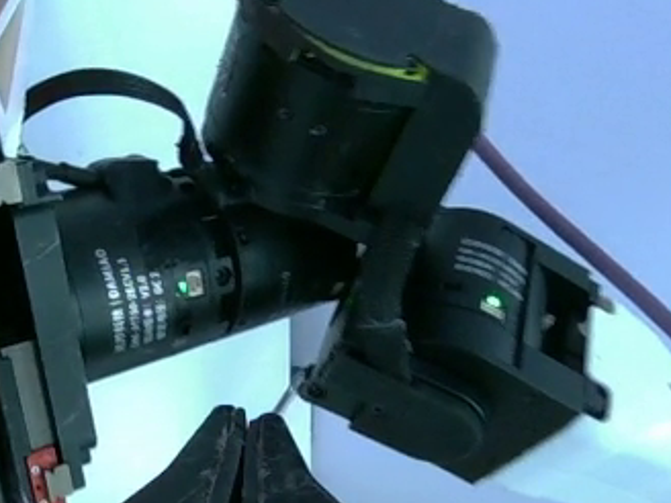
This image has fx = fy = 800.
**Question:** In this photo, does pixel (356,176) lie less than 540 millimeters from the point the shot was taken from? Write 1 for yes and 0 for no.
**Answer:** 1

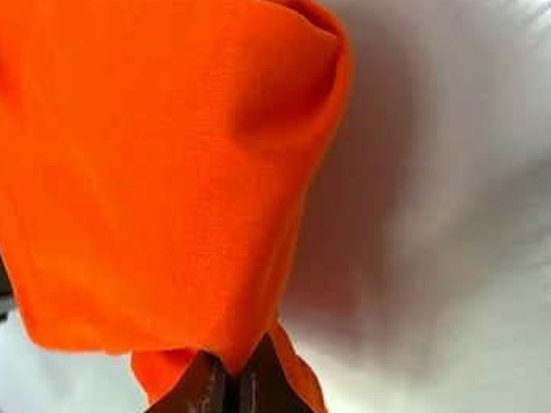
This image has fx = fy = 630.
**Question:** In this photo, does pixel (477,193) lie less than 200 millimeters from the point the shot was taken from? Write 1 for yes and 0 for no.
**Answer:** 1

